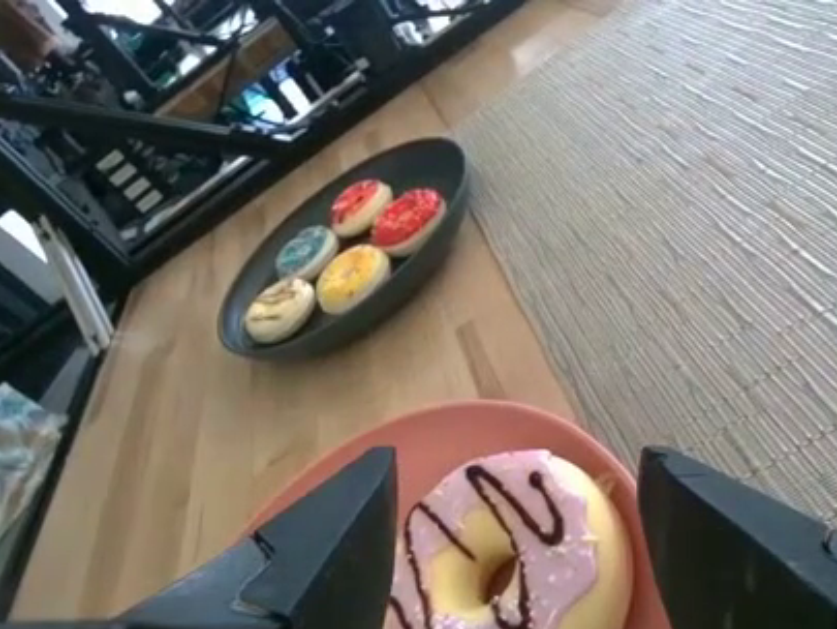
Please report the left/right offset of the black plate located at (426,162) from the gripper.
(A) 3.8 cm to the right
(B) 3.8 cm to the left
B
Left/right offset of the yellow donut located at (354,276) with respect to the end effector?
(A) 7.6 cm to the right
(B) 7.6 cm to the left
B
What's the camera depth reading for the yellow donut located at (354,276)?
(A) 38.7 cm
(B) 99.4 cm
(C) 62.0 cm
A
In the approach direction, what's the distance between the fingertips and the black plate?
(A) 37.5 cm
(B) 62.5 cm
A
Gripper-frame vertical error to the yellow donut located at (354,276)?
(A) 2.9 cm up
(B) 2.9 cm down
B
